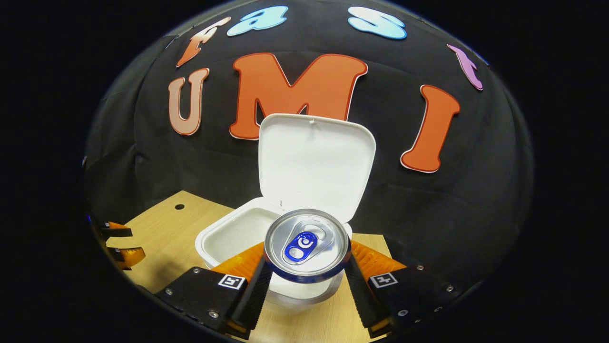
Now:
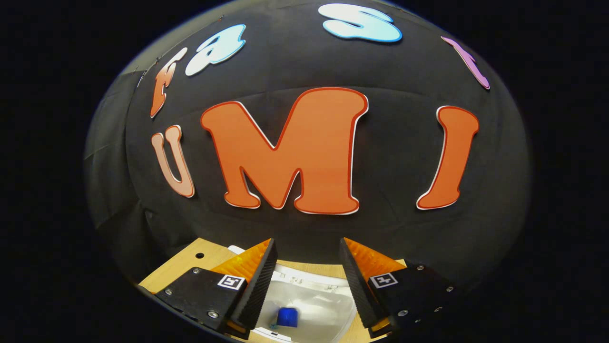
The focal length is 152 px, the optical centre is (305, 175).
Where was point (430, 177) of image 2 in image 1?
[413, 136]
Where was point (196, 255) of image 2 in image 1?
[175, 206]
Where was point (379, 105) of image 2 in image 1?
[376, 73]
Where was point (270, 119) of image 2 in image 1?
[293, 67]
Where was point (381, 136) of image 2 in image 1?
[374, 92]
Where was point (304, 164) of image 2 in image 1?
[311, 100]
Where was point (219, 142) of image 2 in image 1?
[244, 78]
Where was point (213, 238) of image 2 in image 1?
[197, 189]
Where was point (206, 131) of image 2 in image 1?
[235, 71]
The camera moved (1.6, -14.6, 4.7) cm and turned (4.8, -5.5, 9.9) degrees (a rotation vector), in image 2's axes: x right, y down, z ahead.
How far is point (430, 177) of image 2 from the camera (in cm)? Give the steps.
Same point in image 1: (413, 136)
Lens distortion: too large to triangulate
Depth ≈ 25.0 cm
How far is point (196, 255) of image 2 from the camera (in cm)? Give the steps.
Same point in image 1: (175, 206)
Lens distortion: too large to triangulate
Depth ≈ 52.0 cm
